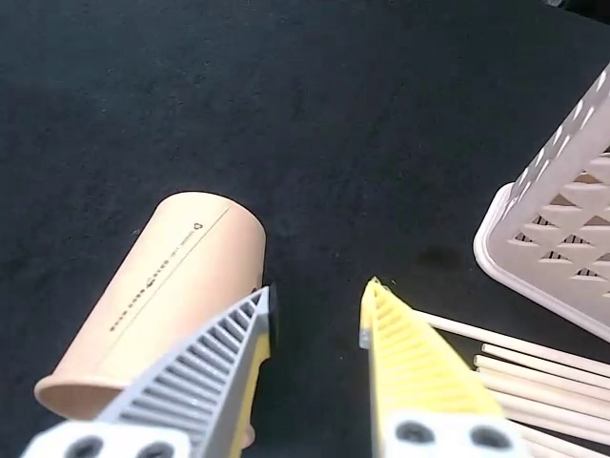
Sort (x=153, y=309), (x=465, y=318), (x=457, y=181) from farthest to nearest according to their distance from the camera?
(x=457, y=181)
(x=465, y=318)
(x=153, y=309)

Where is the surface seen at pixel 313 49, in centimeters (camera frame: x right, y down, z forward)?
(1.3, -12.6, 31.3)

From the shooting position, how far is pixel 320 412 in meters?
0.189

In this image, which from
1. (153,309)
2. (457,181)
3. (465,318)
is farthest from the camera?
(457,181)

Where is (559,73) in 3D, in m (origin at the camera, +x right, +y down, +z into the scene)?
(0.197, -0.111, 0.323)

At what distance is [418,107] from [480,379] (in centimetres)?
17.6

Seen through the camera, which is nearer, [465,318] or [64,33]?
[465,318]

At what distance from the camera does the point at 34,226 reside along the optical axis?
222 mm

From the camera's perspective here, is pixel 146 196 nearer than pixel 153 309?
No

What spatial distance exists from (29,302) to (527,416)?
233 mm

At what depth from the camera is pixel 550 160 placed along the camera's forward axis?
17.9cm

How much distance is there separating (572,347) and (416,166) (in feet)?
0.410

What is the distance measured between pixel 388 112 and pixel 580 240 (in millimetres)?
141

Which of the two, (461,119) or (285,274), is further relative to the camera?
(461,119)

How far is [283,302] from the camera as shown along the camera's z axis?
21.3cm

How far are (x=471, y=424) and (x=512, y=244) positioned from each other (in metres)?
0.159

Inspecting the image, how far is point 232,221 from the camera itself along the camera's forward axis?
176mm

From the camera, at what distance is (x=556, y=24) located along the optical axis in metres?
0.358

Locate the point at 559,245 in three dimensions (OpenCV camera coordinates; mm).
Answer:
(119, 10, 197)

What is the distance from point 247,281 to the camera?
0.169 metres

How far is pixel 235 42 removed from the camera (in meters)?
0.310

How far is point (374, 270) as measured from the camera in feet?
0.740
